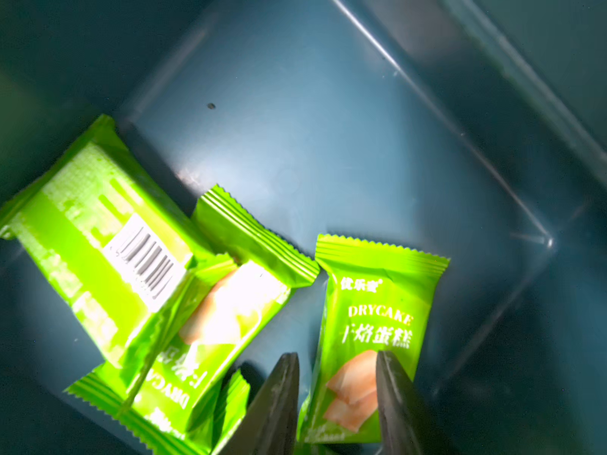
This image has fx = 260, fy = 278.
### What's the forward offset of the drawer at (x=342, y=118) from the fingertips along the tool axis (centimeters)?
6 cm from the fingertips.

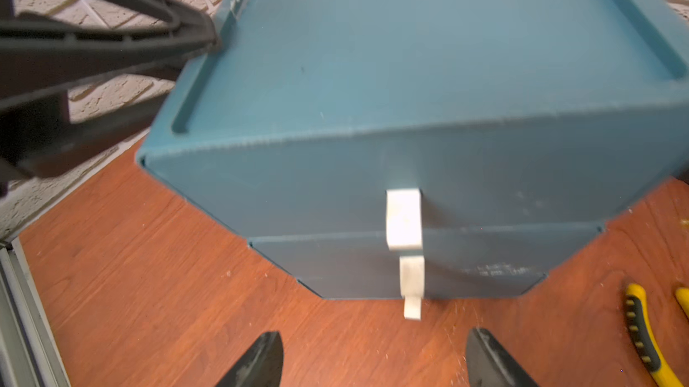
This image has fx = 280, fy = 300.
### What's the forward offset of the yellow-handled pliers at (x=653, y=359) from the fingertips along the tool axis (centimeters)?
8 cm from the fingertips.

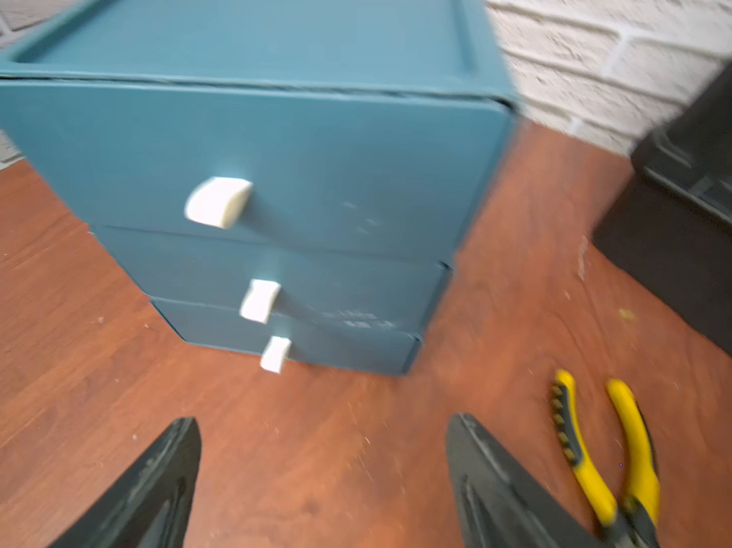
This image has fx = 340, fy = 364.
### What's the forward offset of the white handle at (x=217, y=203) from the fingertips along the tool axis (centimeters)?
5 cm from the fingertips.

